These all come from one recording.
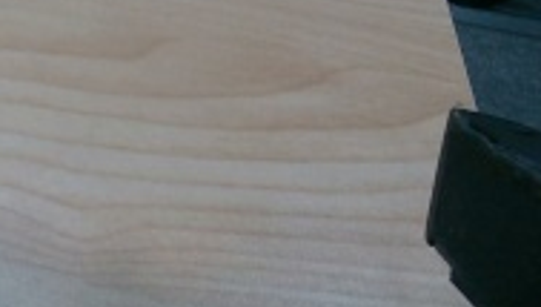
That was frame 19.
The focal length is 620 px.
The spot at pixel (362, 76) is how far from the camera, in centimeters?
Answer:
19.8 cm
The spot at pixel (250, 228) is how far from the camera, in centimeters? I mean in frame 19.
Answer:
15.3 cm
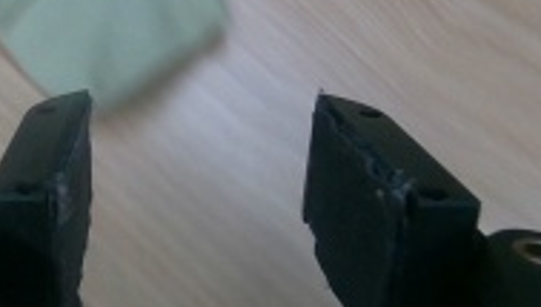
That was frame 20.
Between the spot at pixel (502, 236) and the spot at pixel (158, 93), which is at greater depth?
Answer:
The spot at pixel (158, 93)
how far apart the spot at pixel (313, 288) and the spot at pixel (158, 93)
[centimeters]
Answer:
7.2 cm
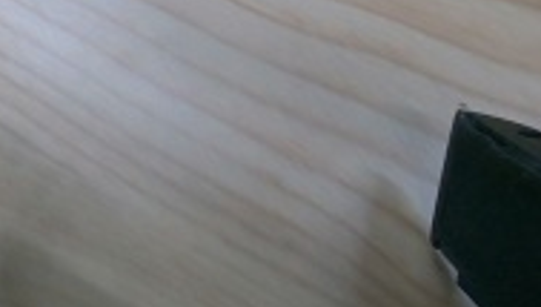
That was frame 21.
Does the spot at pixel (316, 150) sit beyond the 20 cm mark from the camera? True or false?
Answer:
False
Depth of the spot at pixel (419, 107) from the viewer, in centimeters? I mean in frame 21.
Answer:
12.4 cm
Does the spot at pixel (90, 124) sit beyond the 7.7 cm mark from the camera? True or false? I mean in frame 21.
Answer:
True
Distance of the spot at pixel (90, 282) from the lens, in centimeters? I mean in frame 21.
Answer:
10.4 cm
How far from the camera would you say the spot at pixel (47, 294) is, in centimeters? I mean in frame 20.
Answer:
7.4 cm
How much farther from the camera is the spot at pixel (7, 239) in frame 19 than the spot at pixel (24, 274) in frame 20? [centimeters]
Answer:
6.1 cm
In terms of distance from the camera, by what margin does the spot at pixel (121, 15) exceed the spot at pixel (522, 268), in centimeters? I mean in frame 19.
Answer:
10.7 cm
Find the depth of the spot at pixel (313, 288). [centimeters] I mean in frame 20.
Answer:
17.7 cm
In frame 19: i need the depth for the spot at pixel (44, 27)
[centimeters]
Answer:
18.2 cm
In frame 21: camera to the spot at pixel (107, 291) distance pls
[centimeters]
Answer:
10.4 cm
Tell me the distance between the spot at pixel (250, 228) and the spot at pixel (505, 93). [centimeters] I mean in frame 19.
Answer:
107.5 cm
